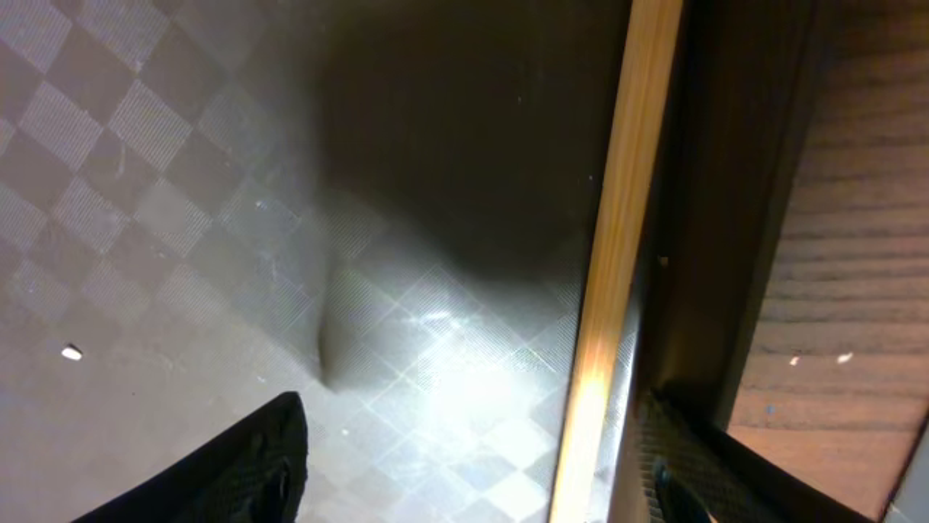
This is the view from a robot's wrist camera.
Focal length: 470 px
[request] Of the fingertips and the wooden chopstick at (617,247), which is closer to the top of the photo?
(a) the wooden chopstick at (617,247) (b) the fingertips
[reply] a
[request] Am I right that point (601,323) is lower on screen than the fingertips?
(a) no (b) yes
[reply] a
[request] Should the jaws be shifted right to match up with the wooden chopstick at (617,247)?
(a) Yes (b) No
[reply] a
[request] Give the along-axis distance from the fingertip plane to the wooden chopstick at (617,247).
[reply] 1.0 cm
